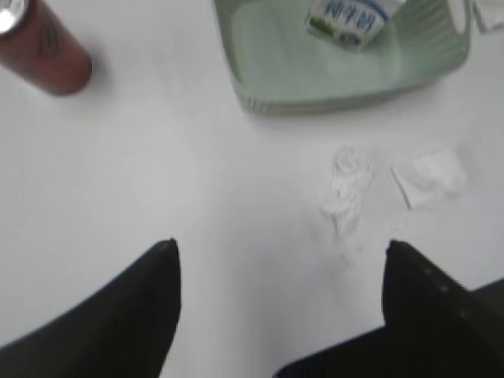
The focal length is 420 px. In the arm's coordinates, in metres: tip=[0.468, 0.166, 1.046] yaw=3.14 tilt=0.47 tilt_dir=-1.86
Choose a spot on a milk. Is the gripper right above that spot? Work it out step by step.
Milk: pixel (358, 4)
Where the gripper would land: (235, 221)
Offset right in the picture: about 0.097 m
Offset up in the picture: about 0.185 m
Picture right, in the arm's axes = (cos(yaw), sin(yaw)) = (cos(3.14), sin(3.14)) = (-1.000, 0.002)
Picture up, in the arm's axes = (-sin(yaw), cos(yaw)) = (-0.002, -1.000)
Move = offset right * picture right + offset up * picture up = 0.097 * (-1.000, 0.002) + 0.185 * (-0.002, -1.000) = (-0.097, -0.185) m
Target = tip + move = (0.468, 0.166) + (-0.097, -0.185) = (0.371, -0.019) m
Length of the move = sqrt((-0.097)^2 + (-0.185)^2) = 0.209 m
Lined up (within 0.02 m)? 0.209 >= 0.02, so no
